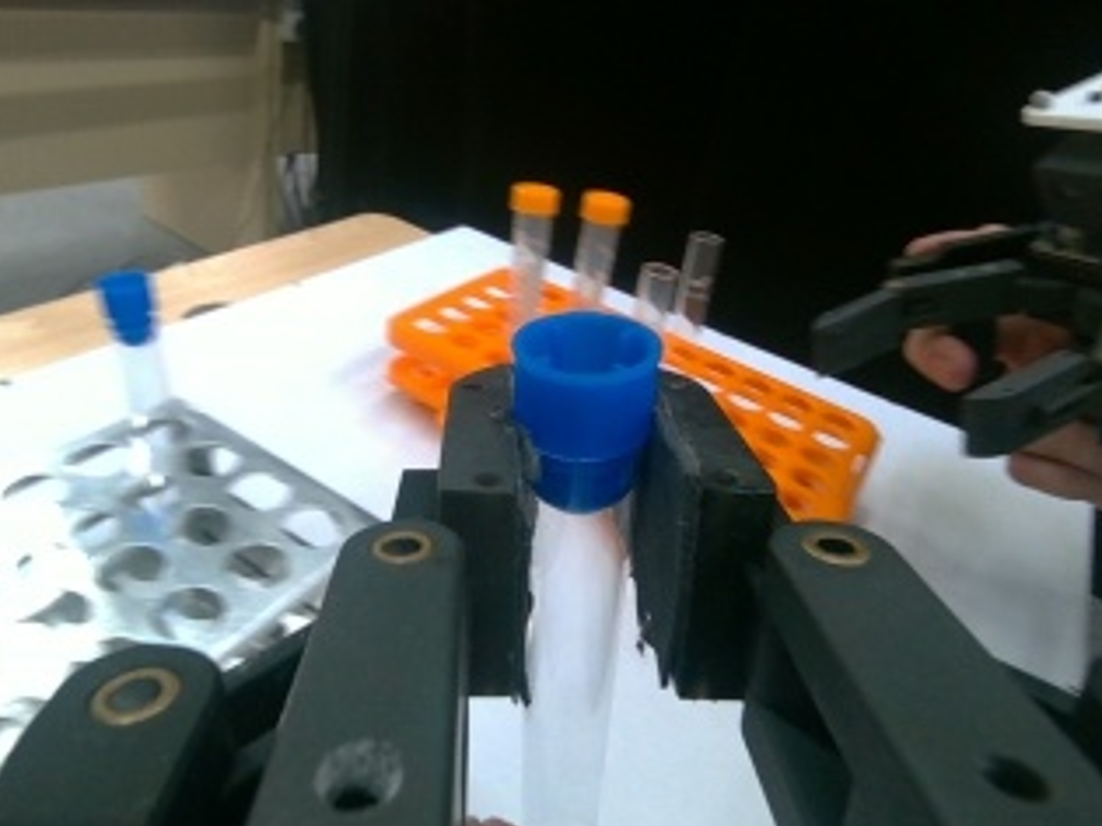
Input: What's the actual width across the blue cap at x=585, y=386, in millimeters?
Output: The blue cap at x=585, y=386: about 17 mm.
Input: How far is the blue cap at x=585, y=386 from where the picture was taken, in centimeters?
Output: Approximately 9.0 cm.
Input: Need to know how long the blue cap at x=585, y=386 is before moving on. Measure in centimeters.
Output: Maybe 2.7 cm.
